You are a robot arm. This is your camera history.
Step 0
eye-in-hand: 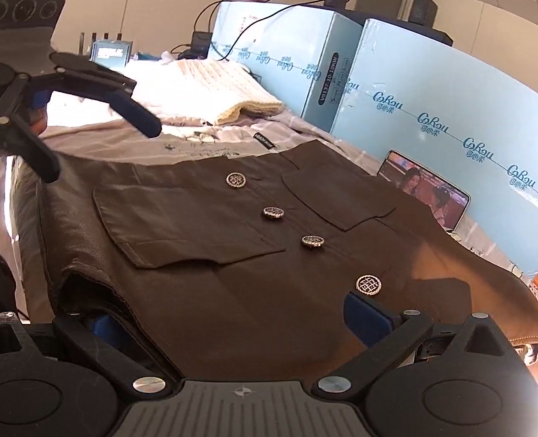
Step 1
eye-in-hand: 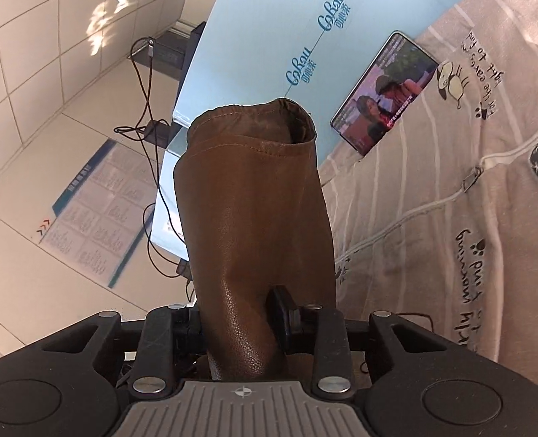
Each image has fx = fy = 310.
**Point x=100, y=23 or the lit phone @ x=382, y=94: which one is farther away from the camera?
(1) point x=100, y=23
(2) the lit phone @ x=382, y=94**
(1) point x=100, y=23

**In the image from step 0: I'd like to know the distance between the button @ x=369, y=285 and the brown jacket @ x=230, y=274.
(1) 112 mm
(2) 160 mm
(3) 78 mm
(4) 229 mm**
(1) 112 mm

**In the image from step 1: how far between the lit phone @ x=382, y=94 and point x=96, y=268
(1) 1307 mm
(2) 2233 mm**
(2) 2233 mm

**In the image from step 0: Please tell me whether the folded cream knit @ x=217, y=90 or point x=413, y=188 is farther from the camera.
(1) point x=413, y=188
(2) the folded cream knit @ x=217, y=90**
(2) the folded cream knit @ x=217, y=90

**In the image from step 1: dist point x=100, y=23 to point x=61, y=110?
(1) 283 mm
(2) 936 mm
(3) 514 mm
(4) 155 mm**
(2) 936 mm

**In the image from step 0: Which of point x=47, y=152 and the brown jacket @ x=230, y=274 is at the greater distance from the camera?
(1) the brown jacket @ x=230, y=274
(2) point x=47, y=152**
(1) the brown jacket @ x=230, y=274

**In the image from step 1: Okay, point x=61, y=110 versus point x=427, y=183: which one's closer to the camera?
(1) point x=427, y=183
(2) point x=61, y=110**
(1) point x=427, y=183

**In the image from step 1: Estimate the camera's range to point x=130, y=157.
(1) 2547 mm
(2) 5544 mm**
(1) 2547 mm

